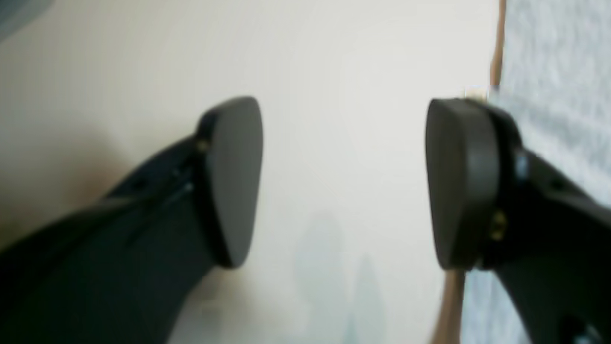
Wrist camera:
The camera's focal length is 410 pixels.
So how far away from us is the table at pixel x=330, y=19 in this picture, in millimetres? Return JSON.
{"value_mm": 251}

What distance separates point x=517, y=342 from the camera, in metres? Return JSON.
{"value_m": 0.189}

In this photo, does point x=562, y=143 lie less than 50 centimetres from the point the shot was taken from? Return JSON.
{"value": true}

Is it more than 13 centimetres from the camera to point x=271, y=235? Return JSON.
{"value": true}

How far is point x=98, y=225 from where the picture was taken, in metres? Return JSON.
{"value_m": 0.069}

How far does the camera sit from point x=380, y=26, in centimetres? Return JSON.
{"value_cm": 24.1}

